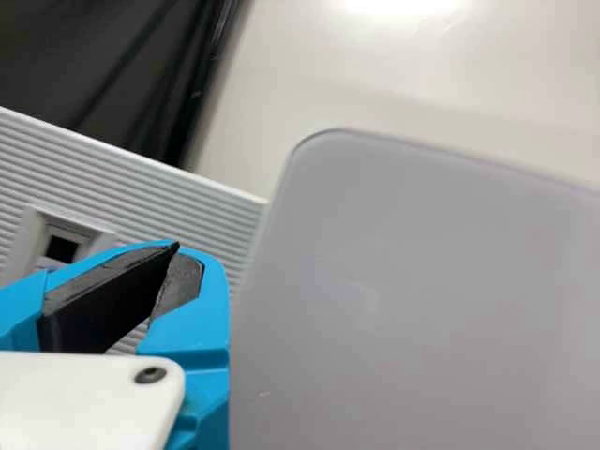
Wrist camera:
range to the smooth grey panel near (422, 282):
294 mm
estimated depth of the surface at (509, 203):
285 mm
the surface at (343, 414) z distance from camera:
300 mm
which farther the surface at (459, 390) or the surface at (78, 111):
the surface at (78, 111)
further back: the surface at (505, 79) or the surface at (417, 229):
the surface at (505, 79)
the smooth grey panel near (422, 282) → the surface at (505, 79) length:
725 mm
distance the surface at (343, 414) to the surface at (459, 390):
81 mm
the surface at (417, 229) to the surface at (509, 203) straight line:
61 mm
